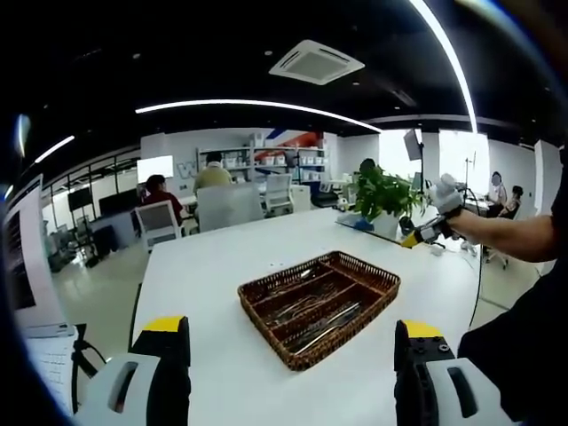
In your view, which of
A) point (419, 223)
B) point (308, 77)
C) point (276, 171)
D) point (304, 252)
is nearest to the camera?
point (304, 252)

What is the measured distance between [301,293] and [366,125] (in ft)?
18.523

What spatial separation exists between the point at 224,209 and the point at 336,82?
3265 millimetres

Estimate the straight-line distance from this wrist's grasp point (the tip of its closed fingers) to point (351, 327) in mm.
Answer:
253

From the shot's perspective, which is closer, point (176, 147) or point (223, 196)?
point (223, 196)

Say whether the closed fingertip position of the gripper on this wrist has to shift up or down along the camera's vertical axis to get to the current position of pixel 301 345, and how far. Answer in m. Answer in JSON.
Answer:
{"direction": "down", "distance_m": 0.173}

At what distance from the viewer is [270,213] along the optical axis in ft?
10.352

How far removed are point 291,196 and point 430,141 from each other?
425.7cm

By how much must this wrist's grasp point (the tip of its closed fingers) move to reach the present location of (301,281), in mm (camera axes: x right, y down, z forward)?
(19, 96, 403)

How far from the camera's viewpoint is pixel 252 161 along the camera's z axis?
4937mm

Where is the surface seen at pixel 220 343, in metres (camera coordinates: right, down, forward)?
(-0.157, 0.236, 0.322)

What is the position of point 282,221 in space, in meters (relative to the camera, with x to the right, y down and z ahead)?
(-0.080, -0.059, 1.170)

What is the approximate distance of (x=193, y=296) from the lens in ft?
1.532

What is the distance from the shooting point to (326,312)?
1.289 ft

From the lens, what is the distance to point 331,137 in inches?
223.06

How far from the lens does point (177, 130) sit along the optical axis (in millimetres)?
3808

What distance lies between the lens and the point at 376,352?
282 mm

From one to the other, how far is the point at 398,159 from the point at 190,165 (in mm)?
5940

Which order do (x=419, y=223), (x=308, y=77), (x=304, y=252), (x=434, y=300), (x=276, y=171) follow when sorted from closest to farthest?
(x=434, y=300)
(x=304, y=252)
(x=419, y=223)
(x=308, y=77)
(x=276, y=171)

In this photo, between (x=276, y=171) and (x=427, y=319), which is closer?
(x=427, y=319)

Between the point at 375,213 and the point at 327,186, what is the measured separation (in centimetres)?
450.4

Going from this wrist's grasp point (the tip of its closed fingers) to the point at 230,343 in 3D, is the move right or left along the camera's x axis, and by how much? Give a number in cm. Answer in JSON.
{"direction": "left", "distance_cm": 13.3}

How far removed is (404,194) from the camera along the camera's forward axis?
0.700 metres

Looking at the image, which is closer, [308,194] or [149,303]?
[149,303]

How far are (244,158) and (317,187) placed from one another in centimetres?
233.4

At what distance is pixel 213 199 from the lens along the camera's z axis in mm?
1182

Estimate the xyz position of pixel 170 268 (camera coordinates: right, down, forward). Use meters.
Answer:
(-0.497, 0.149, 0.620)
